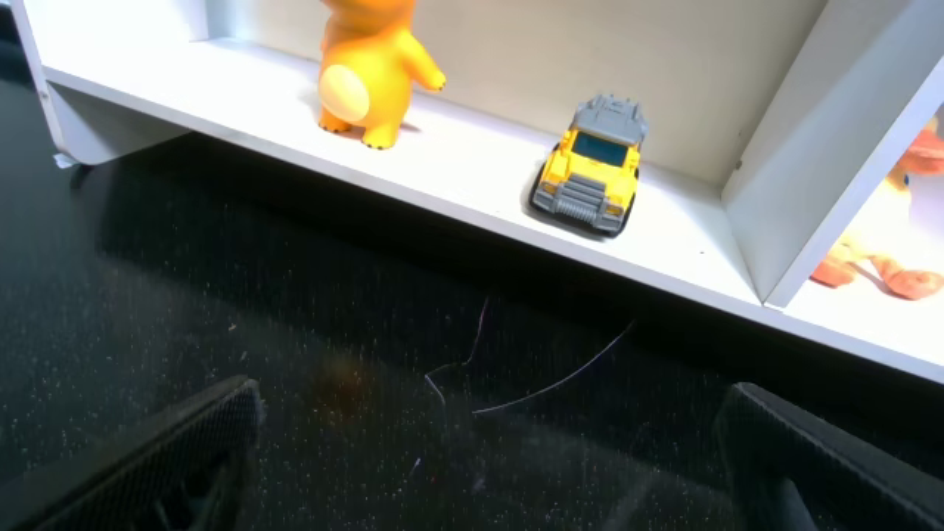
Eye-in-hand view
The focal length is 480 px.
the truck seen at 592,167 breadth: 5.4 cm
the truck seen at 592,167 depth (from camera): 29.2 cm
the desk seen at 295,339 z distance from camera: 30.8 cm
